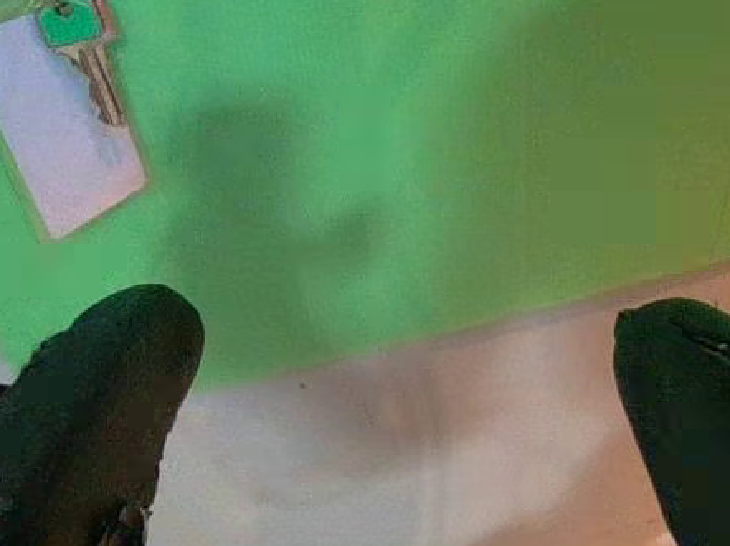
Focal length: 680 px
Prompt: please estimate depth for pixel 308,495
Report lengths in inches. A rough figure will do. Say it as you would aloud.
Response: nineteen inches

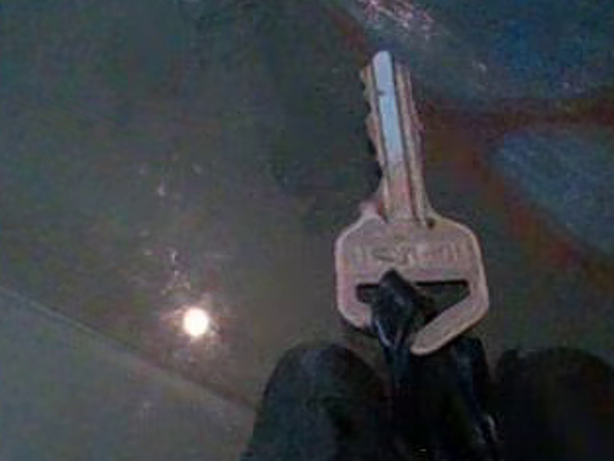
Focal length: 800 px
Prompt: please estimate depth for pixel 340,252
Report lengths in inches. A rough figure will do. Say it as you would aloud.
Response: four inches

